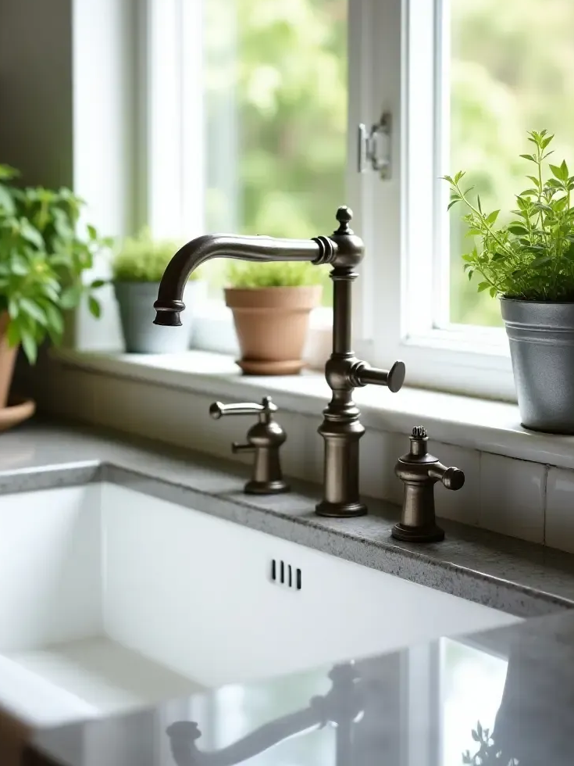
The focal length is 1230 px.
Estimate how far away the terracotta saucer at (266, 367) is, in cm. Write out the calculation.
Edge pixels: (239, 367), (302, 368)
Physical size ≈ 9.7 cm
Size in the image = √((302 − 239)² + (368 − 367)²) = 63 px
Distance from the camera = focal length × physical size ÷ size in the image = 1230 × 9.7 ÷ 63 = 189.4 cm
